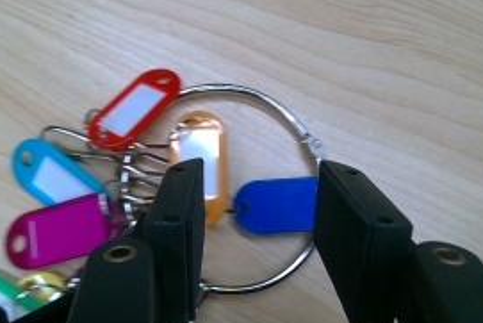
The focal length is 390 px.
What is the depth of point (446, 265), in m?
0.068
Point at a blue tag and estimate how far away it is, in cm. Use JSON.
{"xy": [273, 206], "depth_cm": 15.5}
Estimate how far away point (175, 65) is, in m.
0.175
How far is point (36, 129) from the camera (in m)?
0.161
